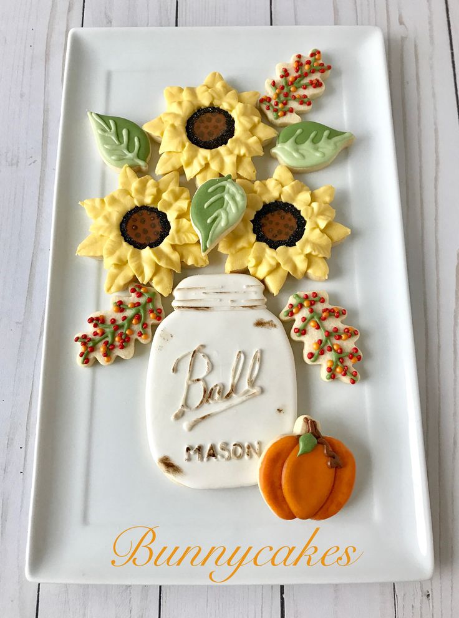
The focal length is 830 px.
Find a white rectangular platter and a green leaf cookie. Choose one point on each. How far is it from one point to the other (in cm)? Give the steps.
White rectangular platter: at (112, 400), depth: about 53.4 cm
Green leaf cookie: at (309, 146), depth: about 57.4 cm
Difference in the image plane: about 21.6 cm
Depth difference = 57.4 - 53.4 = 4.0 cm
Distance = sqrt(difference in the image plane^2 + depth difference^2) = sqrt(21.6^2 + 4.0^2) = 22.0 cm
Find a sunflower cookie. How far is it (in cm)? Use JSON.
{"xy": [209, 131], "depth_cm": 57.7}
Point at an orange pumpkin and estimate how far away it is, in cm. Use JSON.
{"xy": [307, 474], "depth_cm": 49.9}
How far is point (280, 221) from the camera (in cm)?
55.9
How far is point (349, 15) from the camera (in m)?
0.641
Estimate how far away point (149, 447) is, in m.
0.522
